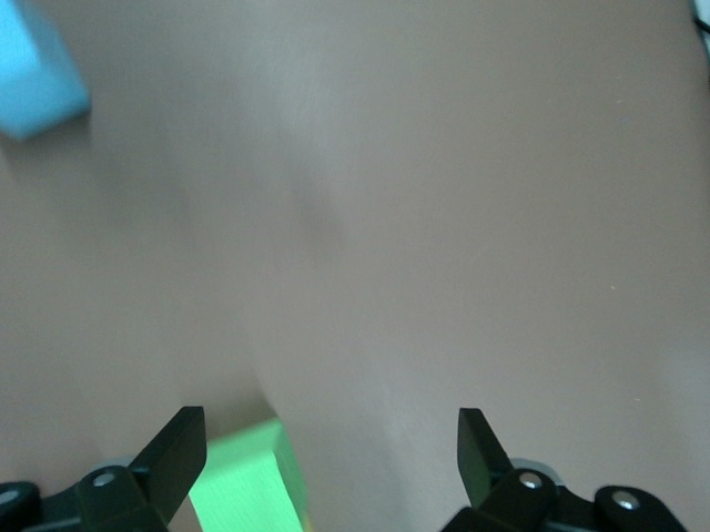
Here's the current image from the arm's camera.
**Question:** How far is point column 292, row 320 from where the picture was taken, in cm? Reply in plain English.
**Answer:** Along the camera's viewing axis, point column 292, row 320 is 33.9 cm out.

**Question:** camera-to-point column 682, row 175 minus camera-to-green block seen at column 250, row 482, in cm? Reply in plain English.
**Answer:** The range offset of point column 682, row 175 beyond the green block seen at column 250, row 482 is 10.2 cm.

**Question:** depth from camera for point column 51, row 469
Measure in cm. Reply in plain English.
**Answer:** From the lens, point column 51, row 469 is about 32.0 cm away.

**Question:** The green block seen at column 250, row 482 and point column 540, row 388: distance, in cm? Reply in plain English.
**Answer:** Measured in 3D, the distance from the green block seen at column 250, row 482 to point column 540, row 388 is 24.3 cm.

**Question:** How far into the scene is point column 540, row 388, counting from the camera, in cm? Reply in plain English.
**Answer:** Point column 540, row 388 has a depth from the camera of 36.2 cm.

